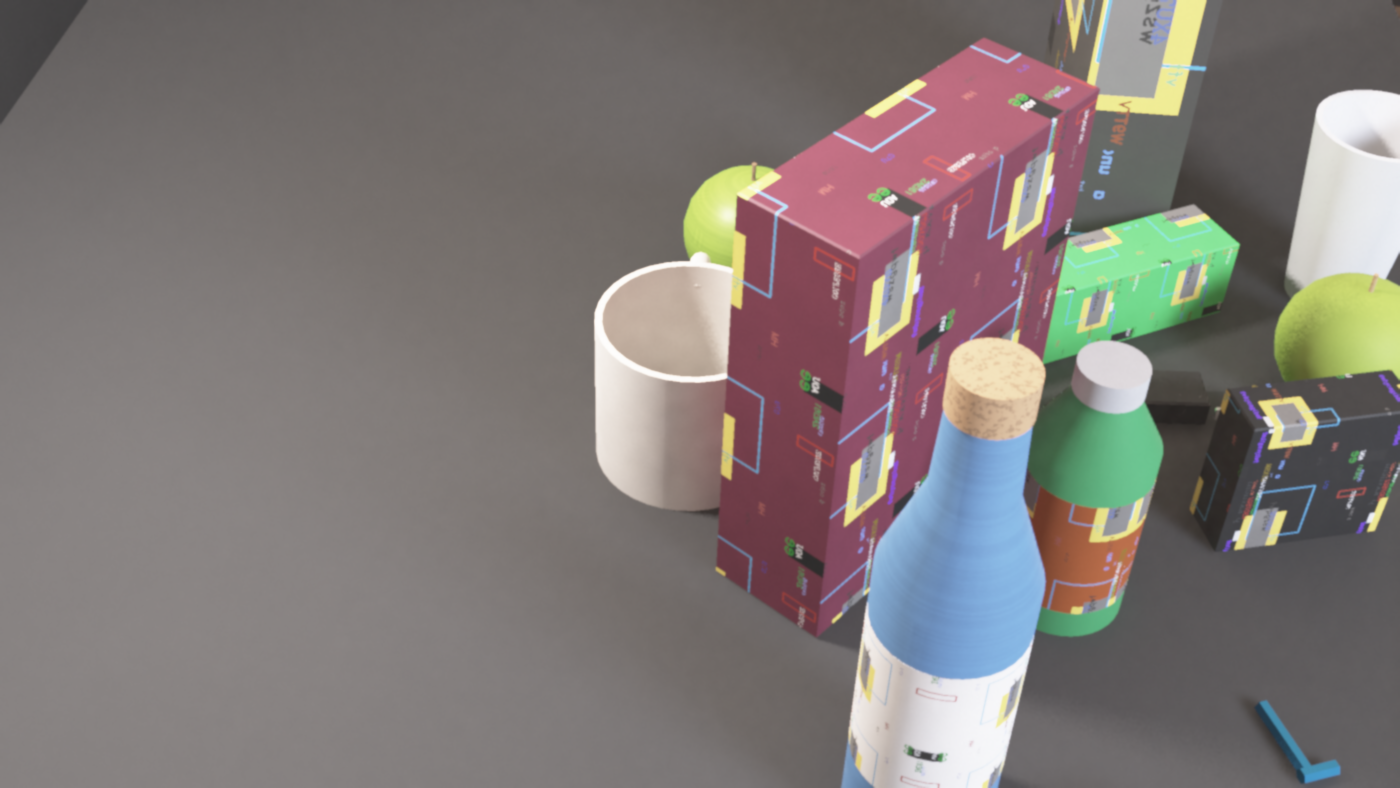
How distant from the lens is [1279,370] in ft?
3.002

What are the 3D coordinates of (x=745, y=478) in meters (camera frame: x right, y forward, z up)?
(0.019, 0.744, -0.036)

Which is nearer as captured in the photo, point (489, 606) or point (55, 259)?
point (489, 606)

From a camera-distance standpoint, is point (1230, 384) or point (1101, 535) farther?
point (1230, 384)

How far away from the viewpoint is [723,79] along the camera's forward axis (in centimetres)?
111.6

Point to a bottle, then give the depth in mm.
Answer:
(1091, 486), 713 mm

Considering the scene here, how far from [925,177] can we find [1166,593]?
0.813 ft

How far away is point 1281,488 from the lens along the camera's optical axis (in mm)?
792

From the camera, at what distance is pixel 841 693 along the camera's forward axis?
745 mm

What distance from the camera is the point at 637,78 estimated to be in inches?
43.83

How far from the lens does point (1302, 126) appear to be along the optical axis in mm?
1095

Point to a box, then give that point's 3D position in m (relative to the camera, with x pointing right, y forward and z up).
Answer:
(1300,460), at (0.269, 0.782, -0.030)

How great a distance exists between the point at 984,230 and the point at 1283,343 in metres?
0.250

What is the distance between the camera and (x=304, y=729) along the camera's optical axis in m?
0.722

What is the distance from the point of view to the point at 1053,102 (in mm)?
712

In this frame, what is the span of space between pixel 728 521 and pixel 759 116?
39.0 cm

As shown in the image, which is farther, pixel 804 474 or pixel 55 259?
pixel 55 259

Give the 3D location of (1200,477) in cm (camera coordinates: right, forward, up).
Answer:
(23.4, 81.9, -3.9)

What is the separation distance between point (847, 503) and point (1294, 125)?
530 mm
